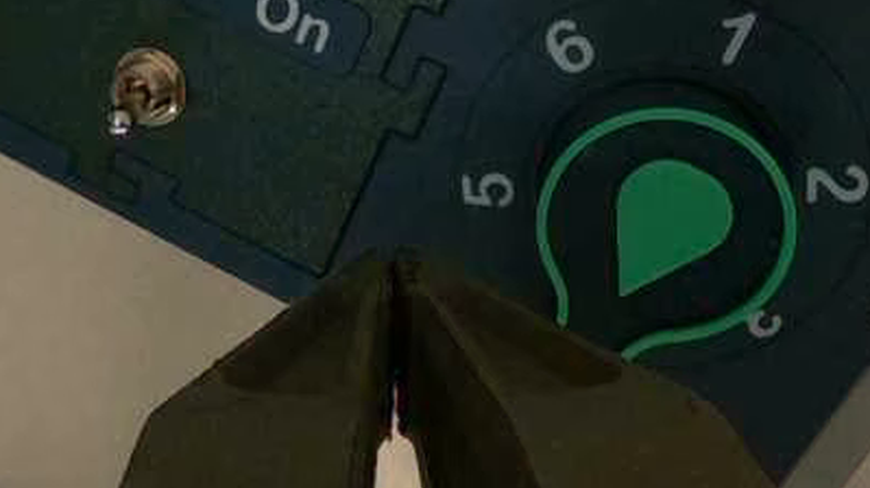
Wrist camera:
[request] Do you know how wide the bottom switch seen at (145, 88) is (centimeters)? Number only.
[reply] 1.5
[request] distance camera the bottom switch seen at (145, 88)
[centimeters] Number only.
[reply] 19.5
